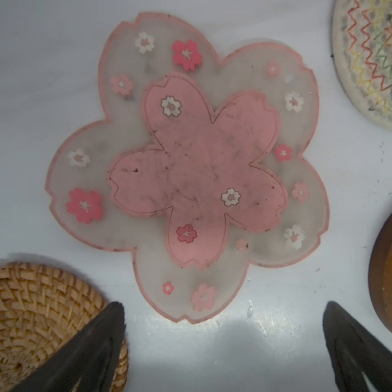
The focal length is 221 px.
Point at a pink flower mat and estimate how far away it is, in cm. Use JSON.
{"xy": [194, 176], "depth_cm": 12.9}
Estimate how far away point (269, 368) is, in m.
0.15
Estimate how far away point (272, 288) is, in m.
0.14
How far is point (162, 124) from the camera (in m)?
0.12
